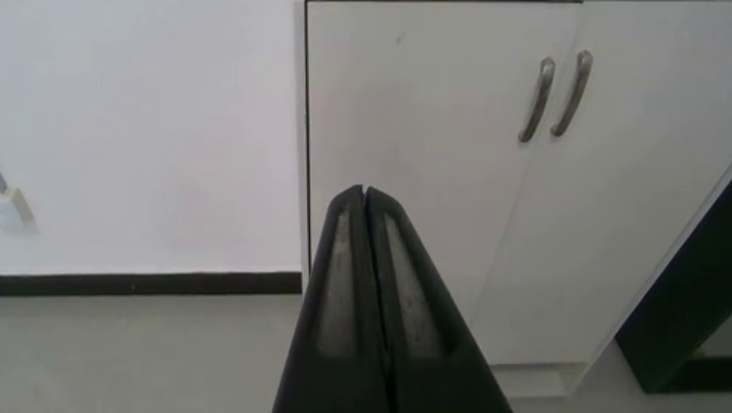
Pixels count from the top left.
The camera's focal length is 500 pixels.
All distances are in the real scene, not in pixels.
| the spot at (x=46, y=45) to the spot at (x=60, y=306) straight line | 624 mm |
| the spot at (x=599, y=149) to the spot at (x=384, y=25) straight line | 299 mm |
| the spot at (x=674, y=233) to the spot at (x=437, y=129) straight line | 400 mm |
